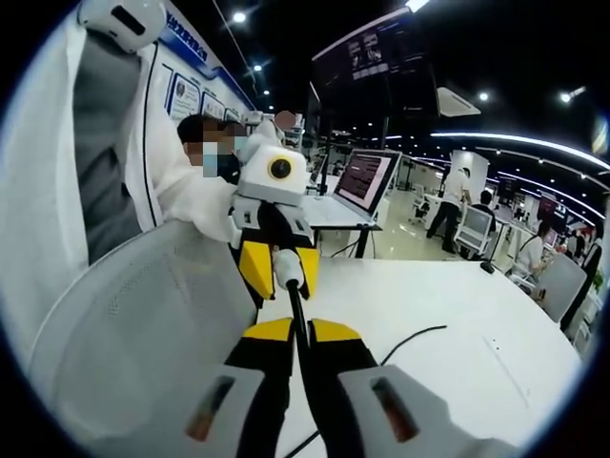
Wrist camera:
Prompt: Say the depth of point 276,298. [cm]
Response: It's roughly 46 centimeters from the lens.

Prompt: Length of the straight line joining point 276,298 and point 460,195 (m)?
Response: My estimate is 3.64 meters.

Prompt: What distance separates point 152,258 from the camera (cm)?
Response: 19 centimeters from the camera.

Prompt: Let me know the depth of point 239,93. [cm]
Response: About 322 centimeters.

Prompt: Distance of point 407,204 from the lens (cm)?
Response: I'd say 472 centimeters.

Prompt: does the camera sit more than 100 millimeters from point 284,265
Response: yep

